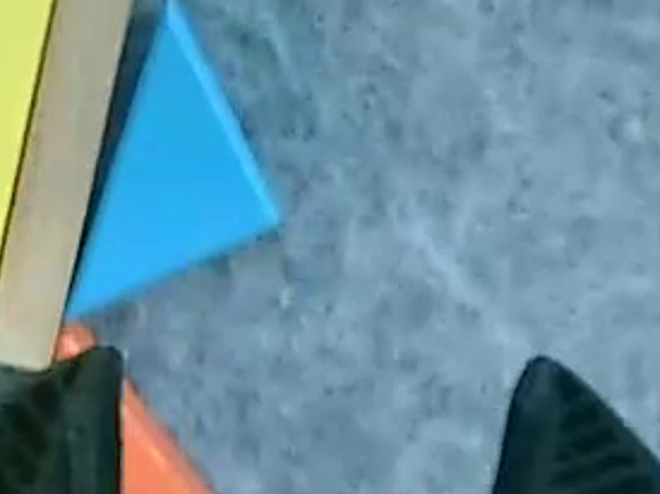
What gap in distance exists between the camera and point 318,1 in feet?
0.496

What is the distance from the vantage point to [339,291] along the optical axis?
0.162 metres

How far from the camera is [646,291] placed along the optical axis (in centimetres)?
16.6

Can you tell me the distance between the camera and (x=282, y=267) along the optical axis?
0.525ft

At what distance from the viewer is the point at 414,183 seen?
15.9 centimetres

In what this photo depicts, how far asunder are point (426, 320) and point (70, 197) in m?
0.055

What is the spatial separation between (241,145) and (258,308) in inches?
1.09

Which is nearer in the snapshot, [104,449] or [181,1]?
[104,449]

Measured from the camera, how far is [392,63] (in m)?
0.154

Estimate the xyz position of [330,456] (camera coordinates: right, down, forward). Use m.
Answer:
(0.000, 0.032, 0.168)

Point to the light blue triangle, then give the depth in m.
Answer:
(169, 178), 0.146 m

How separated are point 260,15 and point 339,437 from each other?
0.064 metres

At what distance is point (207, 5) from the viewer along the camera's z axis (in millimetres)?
150

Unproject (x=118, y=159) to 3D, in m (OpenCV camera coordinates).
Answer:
(-0.029, -0.012, 0.146)

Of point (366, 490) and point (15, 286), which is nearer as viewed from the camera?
point (15, 286)

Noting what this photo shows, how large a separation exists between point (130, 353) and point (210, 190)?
3.1 centimetres

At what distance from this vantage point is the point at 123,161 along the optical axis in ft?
0.478
